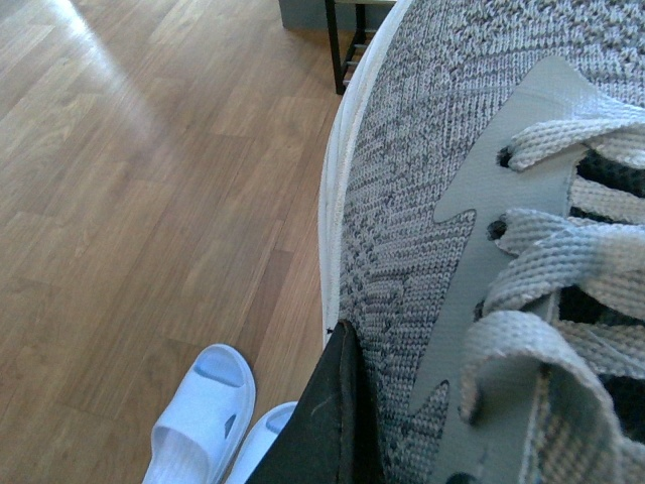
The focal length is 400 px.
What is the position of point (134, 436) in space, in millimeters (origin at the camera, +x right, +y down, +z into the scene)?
(-251, 252, 534)

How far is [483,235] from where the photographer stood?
0.071 metres

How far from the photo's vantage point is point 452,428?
0.204 ft

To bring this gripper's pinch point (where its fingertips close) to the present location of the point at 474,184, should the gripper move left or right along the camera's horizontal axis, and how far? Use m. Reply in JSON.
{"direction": "right", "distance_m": 0.020}

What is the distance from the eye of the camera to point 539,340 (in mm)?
55

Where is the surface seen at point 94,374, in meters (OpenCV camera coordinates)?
(-0.335, 0.186, 0.587)

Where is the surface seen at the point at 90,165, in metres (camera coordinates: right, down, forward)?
(-0.483, -0.171, 0.831)

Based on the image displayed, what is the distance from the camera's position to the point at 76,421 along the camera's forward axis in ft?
1.826

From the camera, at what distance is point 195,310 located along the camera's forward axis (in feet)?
2.037

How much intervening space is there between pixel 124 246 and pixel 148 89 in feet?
1.454

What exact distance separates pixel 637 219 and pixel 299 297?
56.6cm

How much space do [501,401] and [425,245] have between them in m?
0.031

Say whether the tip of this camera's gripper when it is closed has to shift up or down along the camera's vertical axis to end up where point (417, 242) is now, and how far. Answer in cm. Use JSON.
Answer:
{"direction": "up", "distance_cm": 2.2}

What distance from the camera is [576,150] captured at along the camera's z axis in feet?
0.226

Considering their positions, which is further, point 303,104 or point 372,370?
point 303,104

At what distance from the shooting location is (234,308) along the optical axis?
61.6 centimetres

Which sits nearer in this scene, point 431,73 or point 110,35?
point 431,73

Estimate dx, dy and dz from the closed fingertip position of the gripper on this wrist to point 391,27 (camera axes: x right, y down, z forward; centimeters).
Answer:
(1.2, -8.8, 1.9)

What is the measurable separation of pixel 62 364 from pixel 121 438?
0.159 meters

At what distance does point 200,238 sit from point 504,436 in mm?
683

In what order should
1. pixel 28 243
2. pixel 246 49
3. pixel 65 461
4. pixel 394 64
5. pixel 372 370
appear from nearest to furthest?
pixel 372 370 → pixel 394 64 → pixel 65 461 → pixel 28 243 → pixel 246 49

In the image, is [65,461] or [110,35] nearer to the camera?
[65,461]

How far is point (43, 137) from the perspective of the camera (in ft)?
2.964

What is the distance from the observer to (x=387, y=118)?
0.103m

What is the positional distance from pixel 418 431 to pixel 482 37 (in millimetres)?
86

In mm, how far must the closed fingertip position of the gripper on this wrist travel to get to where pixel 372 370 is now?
24

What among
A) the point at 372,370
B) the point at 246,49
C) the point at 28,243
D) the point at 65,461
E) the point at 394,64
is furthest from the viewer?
the point at 246,49
